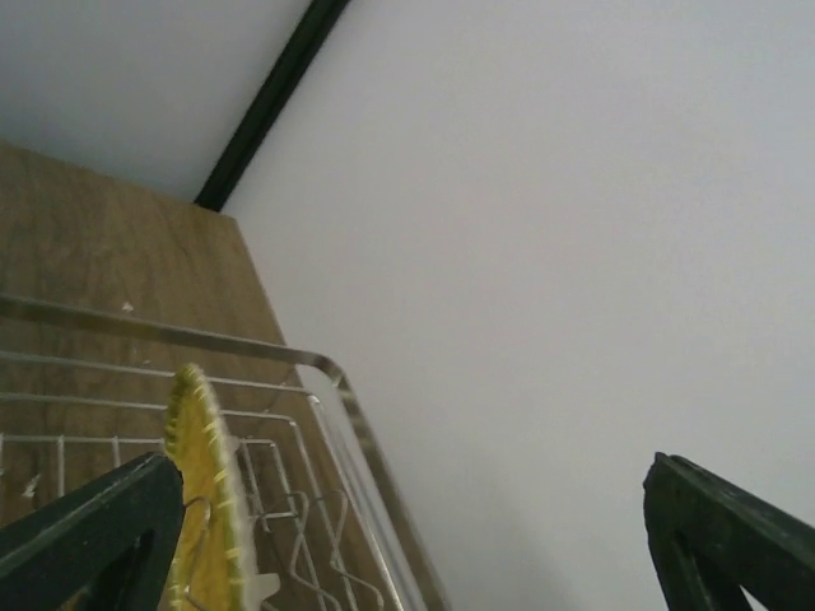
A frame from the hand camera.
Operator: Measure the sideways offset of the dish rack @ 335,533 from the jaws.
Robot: Left 6.0 centimeters.
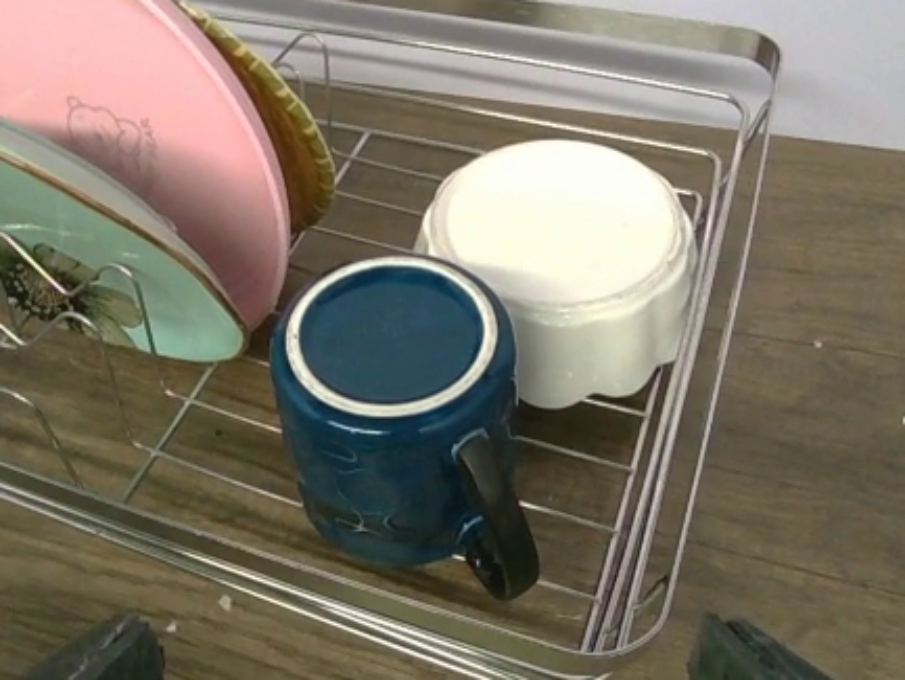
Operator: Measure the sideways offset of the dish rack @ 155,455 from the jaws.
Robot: Left 12.6 centimeters.
